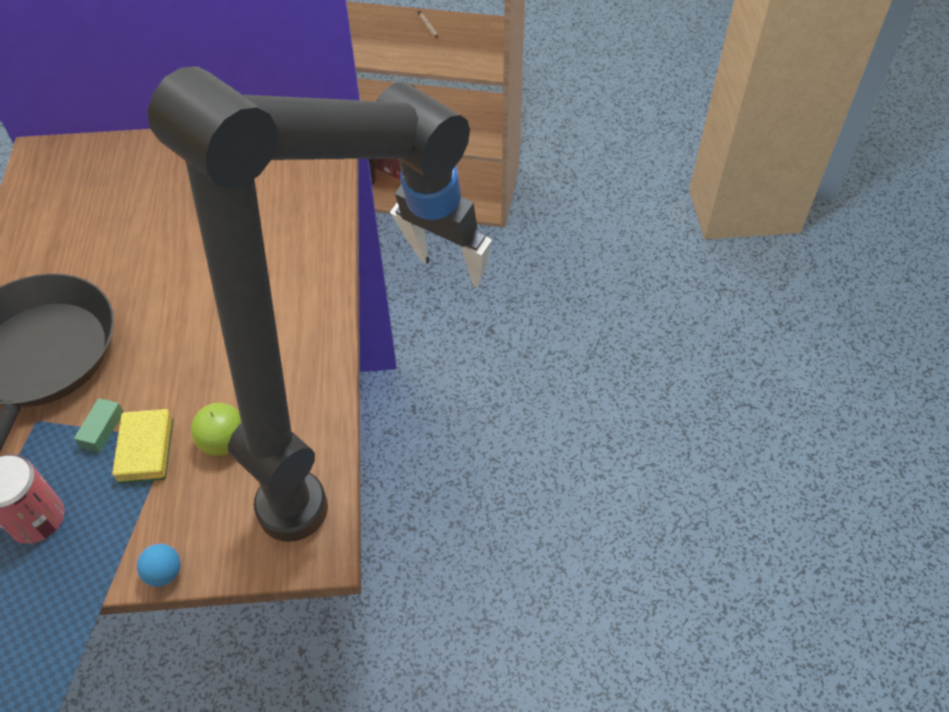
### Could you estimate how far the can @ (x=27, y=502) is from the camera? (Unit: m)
1.14

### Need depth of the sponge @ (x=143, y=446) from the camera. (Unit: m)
1.26

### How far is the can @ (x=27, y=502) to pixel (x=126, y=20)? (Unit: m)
0.82

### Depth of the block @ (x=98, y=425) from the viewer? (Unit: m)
1.28

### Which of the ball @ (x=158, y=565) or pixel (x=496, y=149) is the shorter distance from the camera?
ball @ (x=158, y=565)

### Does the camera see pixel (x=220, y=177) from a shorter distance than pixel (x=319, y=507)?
Yep

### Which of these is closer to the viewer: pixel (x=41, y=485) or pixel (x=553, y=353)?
pixel (x=41, y=485)

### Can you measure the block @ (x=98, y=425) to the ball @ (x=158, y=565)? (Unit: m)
0.26

